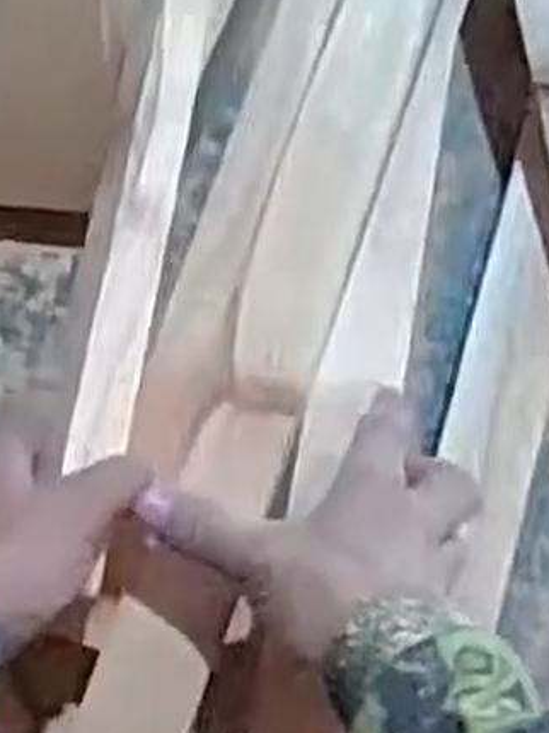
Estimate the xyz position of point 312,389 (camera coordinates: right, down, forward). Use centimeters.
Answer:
(1.7, 1.0, 60.5)

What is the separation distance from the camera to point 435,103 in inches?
24.81

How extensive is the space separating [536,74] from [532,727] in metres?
0.336

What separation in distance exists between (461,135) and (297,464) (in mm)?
215

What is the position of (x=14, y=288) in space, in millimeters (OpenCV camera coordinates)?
(-131, -40, 675)

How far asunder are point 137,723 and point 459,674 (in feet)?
0.560

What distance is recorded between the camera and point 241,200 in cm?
59.2

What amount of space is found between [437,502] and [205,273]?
0.462ft

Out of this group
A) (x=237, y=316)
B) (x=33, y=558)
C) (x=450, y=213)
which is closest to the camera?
(x=33, y=558)

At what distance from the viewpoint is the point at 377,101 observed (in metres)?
0.606

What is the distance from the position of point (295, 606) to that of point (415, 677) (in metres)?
0.062

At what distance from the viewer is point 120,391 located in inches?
21.91

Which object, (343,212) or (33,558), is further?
(343,212)

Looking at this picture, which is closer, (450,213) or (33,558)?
(33,558)

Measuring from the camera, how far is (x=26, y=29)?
1.923 ft

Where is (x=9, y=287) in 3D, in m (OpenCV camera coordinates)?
(-0.134, -0.041, 0.676)

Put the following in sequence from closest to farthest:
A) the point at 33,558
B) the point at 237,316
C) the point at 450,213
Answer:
1. the point at 33,558
2. the point at 237,316
3. the point at 450,213

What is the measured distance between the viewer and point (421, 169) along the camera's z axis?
24.83 inches

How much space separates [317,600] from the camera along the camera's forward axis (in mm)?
483

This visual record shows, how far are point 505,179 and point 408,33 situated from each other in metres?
0.105

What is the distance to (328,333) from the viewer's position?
596mm

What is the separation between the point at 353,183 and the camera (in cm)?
59.9
